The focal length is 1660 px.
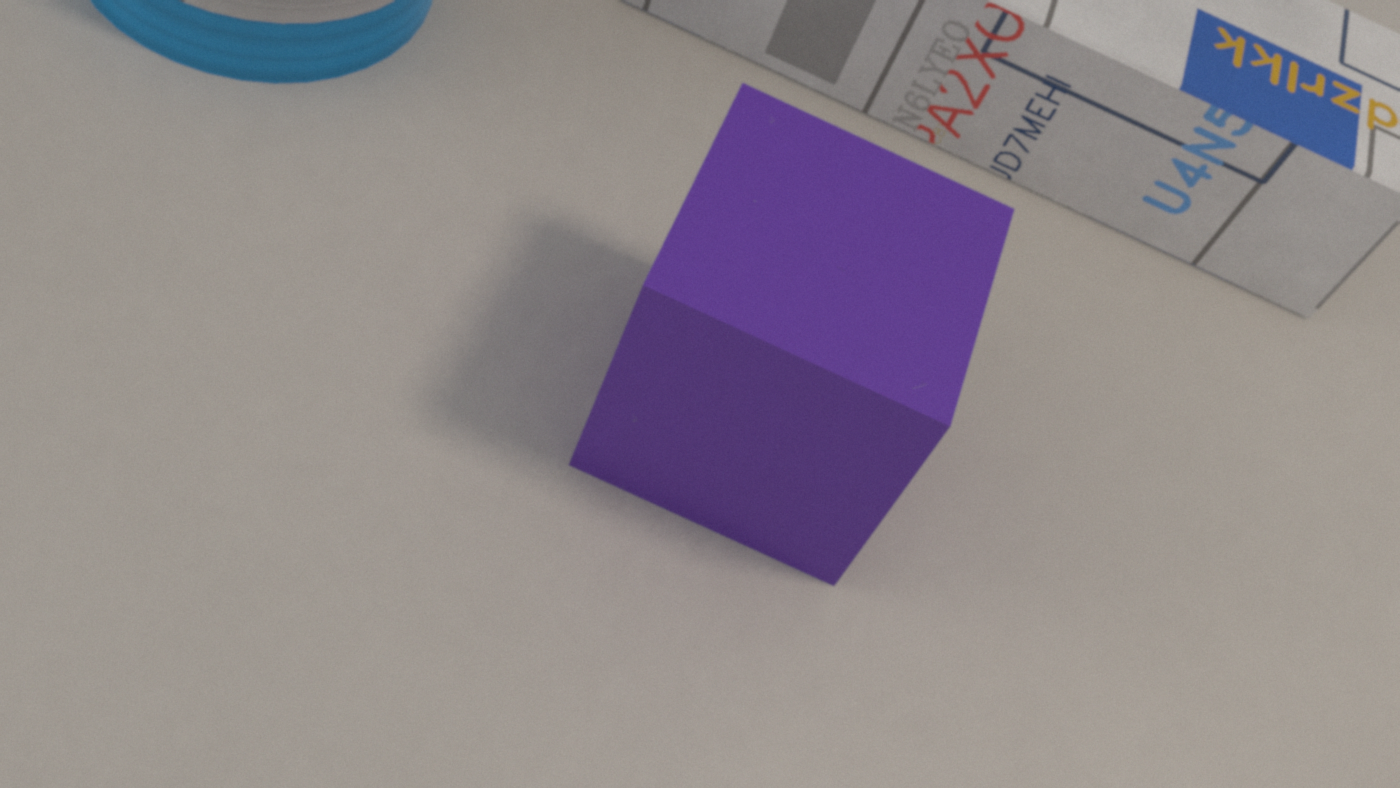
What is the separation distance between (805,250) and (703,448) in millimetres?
35

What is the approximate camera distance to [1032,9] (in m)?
0.314

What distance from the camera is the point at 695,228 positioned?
0.244 metres

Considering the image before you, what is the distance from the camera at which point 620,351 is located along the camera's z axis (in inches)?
9.71

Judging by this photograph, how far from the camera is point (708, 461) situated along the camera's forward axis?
259 mm

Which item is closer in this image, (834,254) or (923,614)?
(834,254)

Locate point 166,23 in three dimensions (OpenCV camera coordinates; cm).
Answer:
(-9.4, -6.5, 29.1)

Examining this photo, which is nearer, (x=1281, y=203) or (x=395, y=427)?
(x=395, y=427)

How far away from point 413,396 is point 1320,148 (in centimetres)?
17.7

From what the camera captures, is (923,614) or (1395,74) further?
(1395,74)

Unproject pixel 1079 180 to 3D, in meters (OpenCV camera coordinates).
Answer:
(0.077, -0.043, 0.337)

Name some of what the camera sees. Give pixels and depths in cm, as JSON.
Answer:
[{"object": "cube", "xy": [796, 338], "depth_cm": 23.7}]

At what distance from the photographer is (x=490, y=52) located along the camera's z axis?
0.321m

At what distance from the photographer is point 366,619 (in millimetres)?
246

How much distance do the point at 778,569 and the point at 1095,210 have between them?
11.8cm

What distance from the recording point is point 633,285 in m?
0.298

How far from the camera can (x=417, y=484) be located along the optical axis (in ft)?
0.858

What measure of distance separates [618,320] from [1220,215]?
0.417 feet
